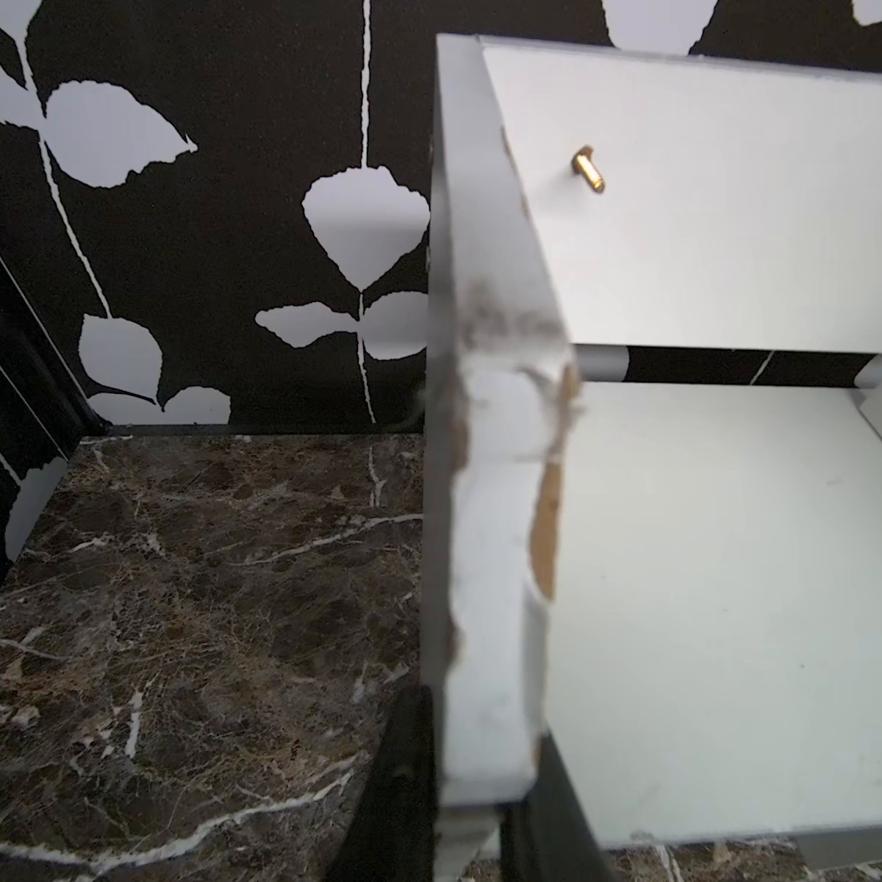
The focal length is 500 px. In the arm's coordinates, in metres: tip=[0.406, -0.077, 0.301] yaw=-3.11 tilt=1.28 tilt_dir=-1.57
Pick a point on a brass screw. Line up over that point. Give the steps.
Brass screw: at (581, 163)
Going straight down, the gripper lands at: (469, 707)
Offset right in the picture ≈ 0.026 m
Offset up in the picture ≈ 0.114 m
Picture right, in the arm's axes = (cos(yaw), sin(yaw)) = (cos(-3.11), sin(-3.11)) = (-1.000, -0.032)
Picture up, in the arm's axes = (-sin(yaw), cos(yaw)) = (0.032, -1.000)
Move = offset right × picture right + offset up × picture up = 0.026 × (-1.000, -0.032) + 0.114 × (0.032, -1.000) = (-0.022, -0.115) m
Goal = tip + move = (0.406, -0.077) + (-0.022, -0.115) = (0.384, -0.192) m
Length of the move = √((-0.022)² + (-0.115)²) = 0.117 m
Lined up before the move (within 0.02 m)? 0.117 ≥ 0.02, so no
